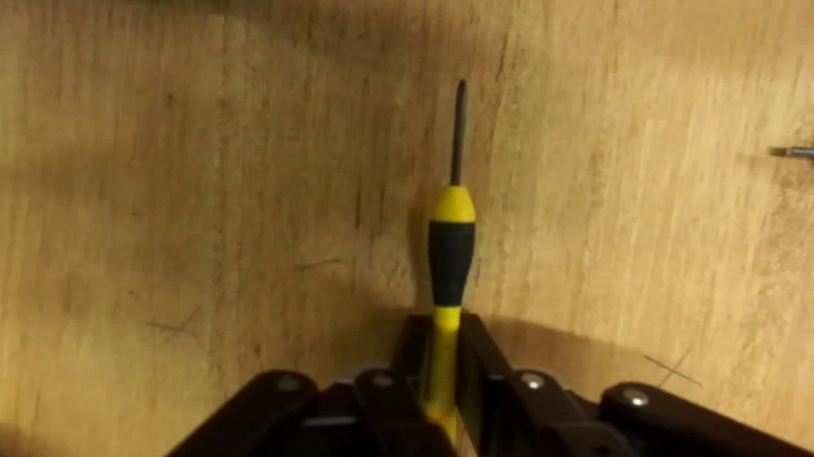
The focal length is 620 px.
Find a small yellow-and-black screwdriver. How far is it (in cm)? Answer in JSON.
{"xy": [453, 212], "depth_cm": 15.6}
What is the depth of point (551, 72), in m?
0.163
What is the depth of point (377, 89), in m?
0.161
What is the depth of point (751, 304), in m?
0.179
